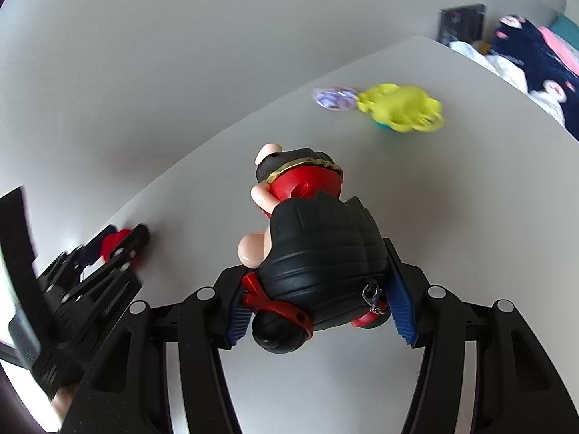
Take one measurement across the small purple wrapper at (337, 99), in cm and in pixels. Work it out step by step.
Physical size ≈ 4.1 cm
Endpoints: (313, 99), (357, 99)
Size in pixels = 357 - 313 = 44 px
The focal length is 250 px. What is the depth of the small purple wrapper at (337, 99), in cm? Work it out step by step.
Distance = focal length * physical size / size in pixels = 250 * 4.1 / 44 = 23.3 cm
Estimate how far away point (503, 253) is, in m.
0.135
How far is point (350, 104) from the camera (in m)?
0.219
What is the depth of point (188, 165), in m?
0.223
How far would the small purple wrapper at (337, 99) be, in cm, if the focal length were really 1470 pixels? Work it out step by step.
Distance = focal length * physical size / size in pixels = 1470 * 4.1 / 44 = 137.0 cm
